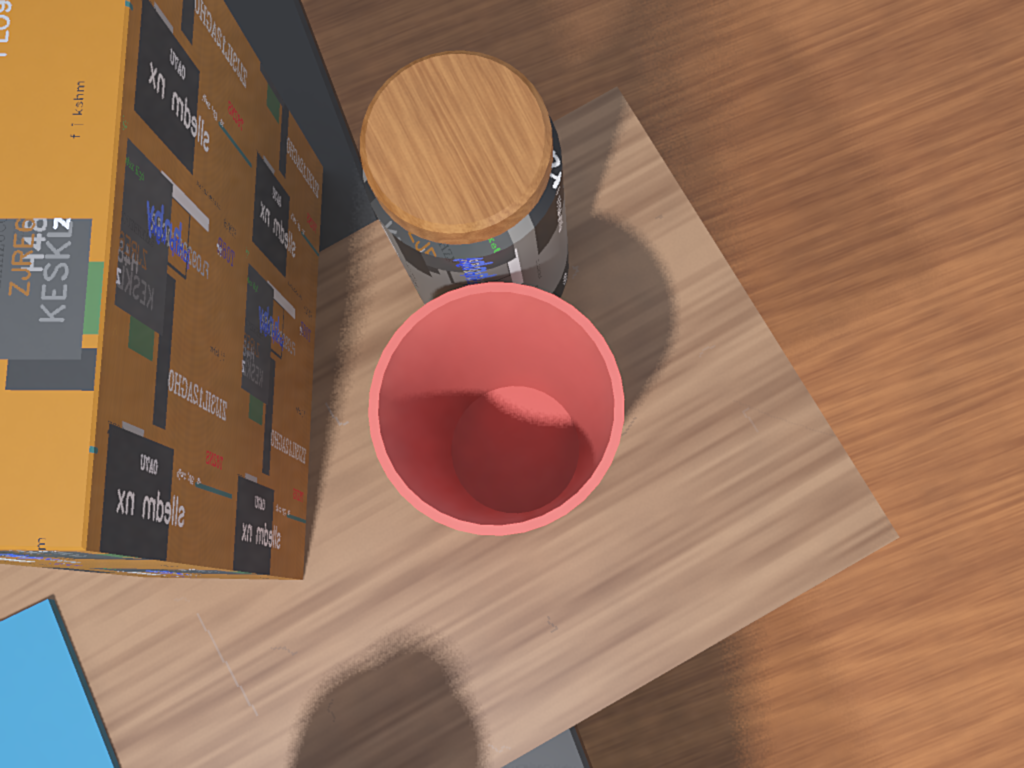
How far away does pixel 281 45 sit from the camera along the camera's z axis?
0.525 meters

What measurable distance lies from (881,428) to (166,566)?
3.011 ft

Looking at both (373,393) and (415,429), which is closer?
(373,393)

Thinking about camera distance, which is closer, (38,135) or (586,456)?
(38,135)

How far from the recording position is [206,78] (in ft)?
1.177

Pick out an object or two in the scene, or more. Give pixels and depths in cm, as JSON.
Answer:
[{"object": "cup", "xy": [496, 408], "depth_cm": 48.6}]

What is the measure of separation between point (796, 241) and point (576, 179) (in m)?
0.744

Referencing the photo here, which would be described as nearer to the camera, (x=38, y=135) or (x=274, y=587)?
(x=38, y=135)

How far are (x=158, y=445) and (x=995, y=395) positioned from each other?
1002mm

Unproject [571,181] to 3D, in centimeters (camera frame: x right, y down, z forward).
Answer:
(2.4, -8.1, 50.6)

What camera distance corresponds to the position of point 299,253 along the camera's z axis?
47.3 cm

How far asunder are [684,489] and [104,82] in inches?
10.61

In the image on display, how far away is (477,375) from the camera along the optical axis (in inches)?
18.31

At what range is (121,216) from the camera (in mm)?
295

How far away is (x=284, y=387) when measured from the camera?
17.76 inches

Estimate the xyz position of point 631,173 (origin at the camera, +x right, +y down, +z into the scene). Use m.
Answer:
(0.048, -0.084, 0.505)

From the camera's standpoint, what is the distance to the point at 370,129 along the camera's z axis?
367mm

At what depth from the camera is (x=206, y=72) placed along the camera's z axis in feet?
1.177
